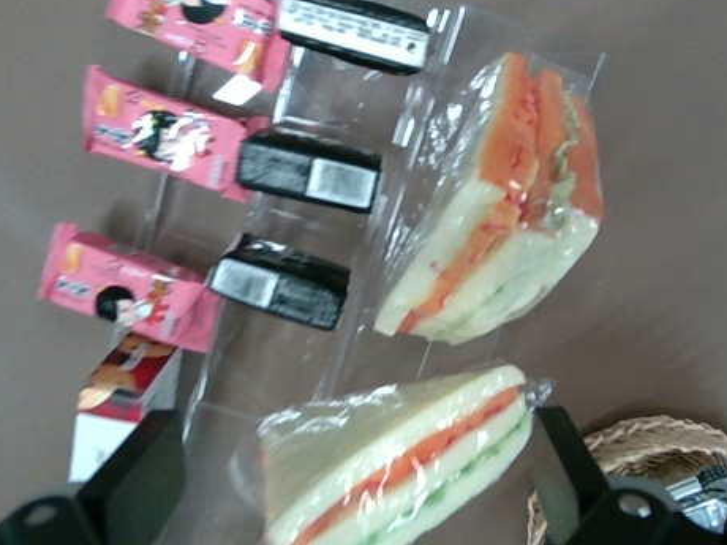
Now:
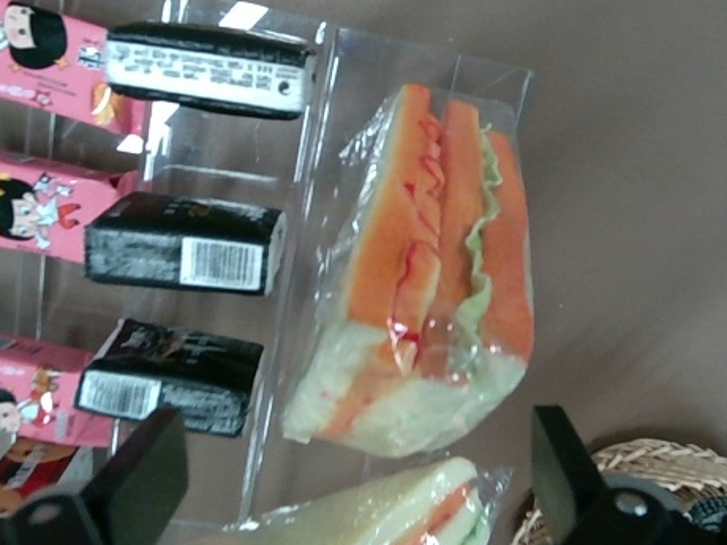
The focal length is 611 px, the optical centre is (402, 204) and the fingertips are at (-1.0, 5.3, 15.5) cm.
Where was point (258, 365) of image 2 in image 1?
[349, 281]
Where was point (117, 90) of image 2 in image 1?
[284, 37]
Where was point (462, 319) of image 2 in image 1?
[555, 192]
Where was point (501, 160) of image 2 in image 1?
[579, 112]
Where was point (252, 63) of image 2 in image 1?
[389, 26]
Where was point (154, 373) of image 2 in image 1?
[273, 269]
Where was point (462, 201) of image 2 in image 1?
[550, 132]
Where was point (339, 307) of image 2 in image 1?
[472, 172]
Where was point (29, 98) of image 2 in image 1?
[189, 47]
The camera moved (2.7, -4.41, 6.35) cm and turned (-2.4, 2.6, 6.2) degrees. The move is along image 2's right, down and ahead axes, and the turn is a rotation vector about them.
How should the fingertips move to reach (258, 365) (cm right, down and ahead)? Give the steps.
Match in image 1: (349, 281)
Lens distortion: small
Corrected for the turn = (349, 281) rotated by (2.4, -2.6, -6.2) degrees = (329, 262)
Shift in y = 262 - 365 = -103 px
Pixels from centre = 262 - 204 = 58 px
Depth = (focal length * move down - pixels from centre * move ahead) / shift = (611 * (-4.41) - 58 * 6.35) / (-103) = (-2694.51 - 368.3) / (-103) = -3062.81 / (-103) = 29.7 cm
Right of the camera = (x - centre x) * depth / focal length = (258 - 402) * 29.7 / 611 = -7.0 cm
Down from the camera = (y - centre y) * depth / focal length = (365 - 204) * 29.7 / 611 = 7.8 cm
Offset = (right, down, depth) - fingertips = (-7.0, 7.8, 29.7) - (-1.0, 5.3, 15.5) = (-6.0, 2.5, 14.2) cm
Would the fingertips close on that exact spot? no
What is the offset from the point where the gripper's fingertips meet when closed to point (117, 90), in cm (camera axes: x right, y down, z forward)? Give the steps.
Match in image 1: (284, 37)
Lens distortion: small
Corrected for the turn = (284, 37) rotated by (2.4, -2.6, -6.2) degrees = (234, 23)
Shift in x = 234 - 117 = 117 px
Pixels from centre = 234 - 402 = -168 px
Depth = (focal length * move right - pixels from centre * move ahead) / shift = (611 * 2.7 - (-168) * 6.35) / 117 = (1649.7 - (-1066.8)) / 117 = 2716.5 / 117 = 23.2 cm
Right of the camera = (x - centre x) * depth / focal length = (117 - 402) * 23.2 / 611 = -10.8 cm
Down from the camera = (y - centre y) * depth / focal length = (90 - 204) * 23.2 / 611 = -4.3 cm
Offset = (right, down, depth) - fingertips = (-10.8, -4.3, 23.2) - (-1.0, 5.3, 15.5) = (-9.8, -9.6, 7.7) cm
Would the fingertips close on that exact spot? no
